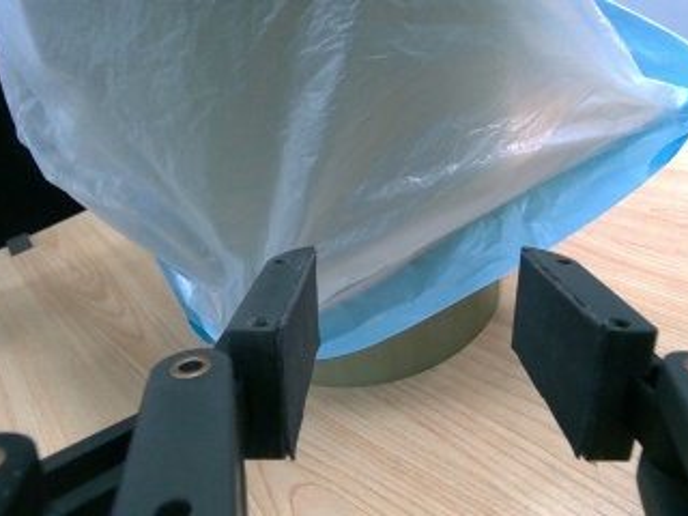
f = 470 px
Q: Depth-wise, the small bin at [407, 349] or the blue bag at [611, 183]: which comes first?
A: The blue bag
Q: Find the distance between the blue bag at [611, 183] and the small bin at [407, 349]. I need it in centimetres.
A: 11.5 cm
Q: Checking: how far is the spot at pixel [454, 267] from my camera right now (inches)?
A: 7.0 in
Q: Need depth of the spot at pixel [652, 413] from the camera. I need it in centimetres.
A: 6.7 cm
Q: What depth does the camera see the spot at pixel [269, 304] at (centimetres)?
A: 8.6 cm
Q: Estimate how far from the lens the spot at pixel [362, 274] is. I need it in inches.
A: 6.7 in
